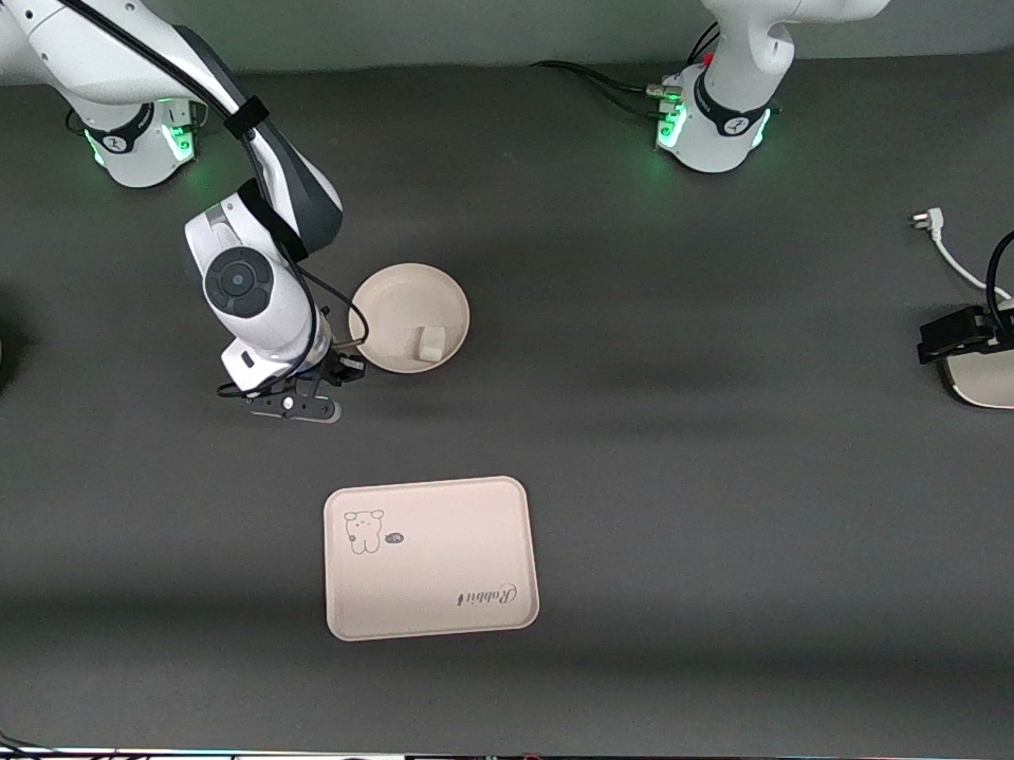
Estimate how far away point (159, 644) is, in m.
0.988
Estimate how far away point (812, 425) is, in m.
1.056
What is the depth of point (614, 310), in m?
1.144
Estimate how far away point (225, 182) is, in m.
1.261
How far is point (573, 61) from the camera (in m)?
1.312
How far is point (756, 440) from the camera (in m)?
1.052
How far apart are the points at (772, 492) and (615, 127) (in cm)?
69.7
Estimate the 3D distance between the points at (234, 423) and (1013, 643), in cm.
115.1
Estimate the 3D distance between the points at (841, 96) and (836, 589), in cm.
89.6
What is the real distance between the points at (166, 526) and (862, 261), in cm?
120.7
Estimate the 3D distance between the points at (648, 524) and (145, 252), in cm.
95.5
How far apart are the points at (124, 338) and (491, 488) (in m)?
0.662
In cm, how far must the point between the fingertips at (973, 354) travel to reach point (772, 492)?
40.5
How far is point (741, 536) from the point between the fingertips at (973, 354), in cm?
42.7
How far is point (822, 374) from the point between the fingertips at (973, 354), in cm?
43.2
